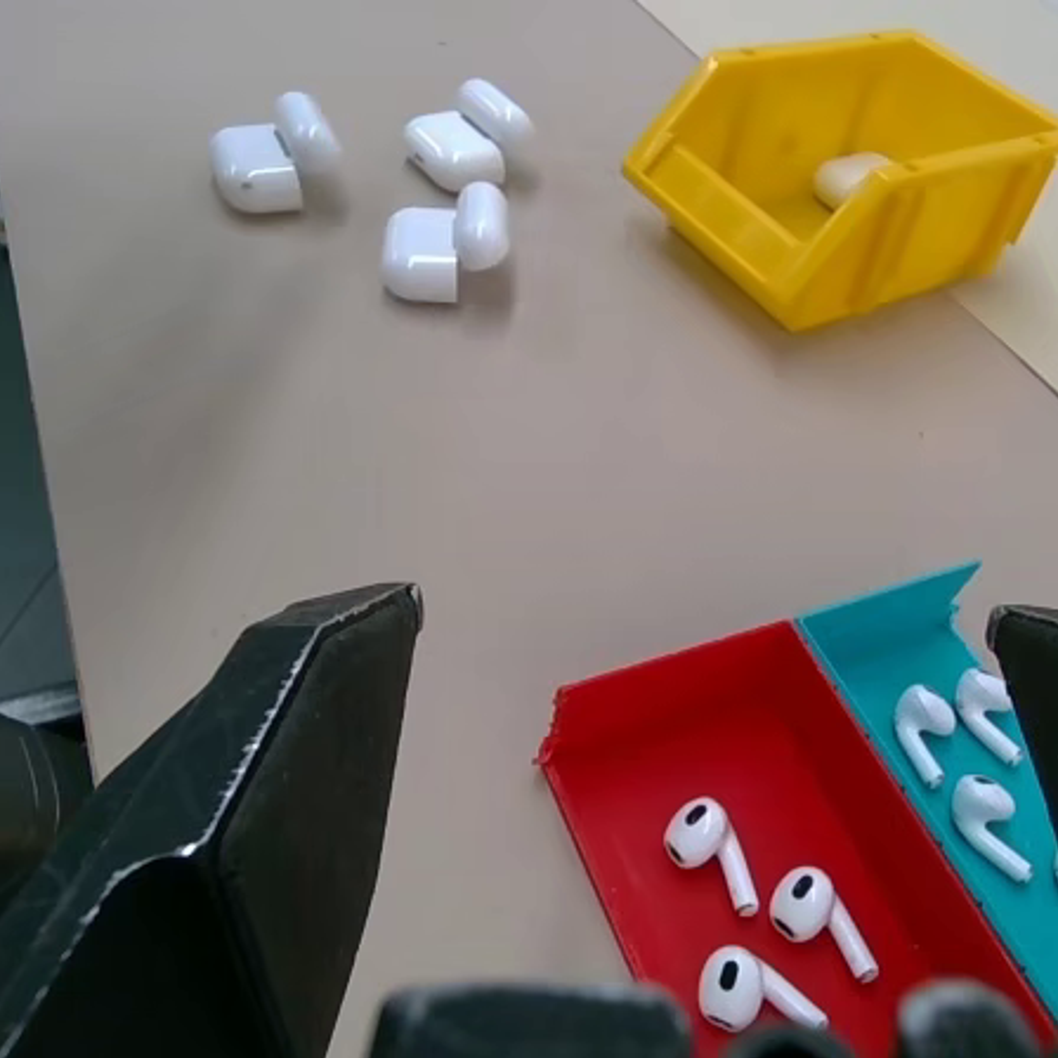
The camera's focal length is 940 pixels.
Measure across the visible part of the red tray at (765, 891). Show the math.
True span ≈ 8.0 cm
Edges: (635, 977), (902, 802)
Apparent span = √((902 − 635)² + (977 − 802)²) = 319 px
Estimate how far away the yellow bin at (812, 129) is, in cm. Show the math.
True span ≈ 16.1 cm
Edges: (720, 53), (984, 271)
Apparent span = √((984 − 720)² + (271 − 53)²) = 342 px
Distance = focal length × true span / apparent span = 940 × 16.1 / 342 = 44.3 cm
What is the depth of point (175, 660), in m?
0.257
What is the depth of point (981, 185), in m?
0.404
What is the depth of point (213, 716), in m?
0.065
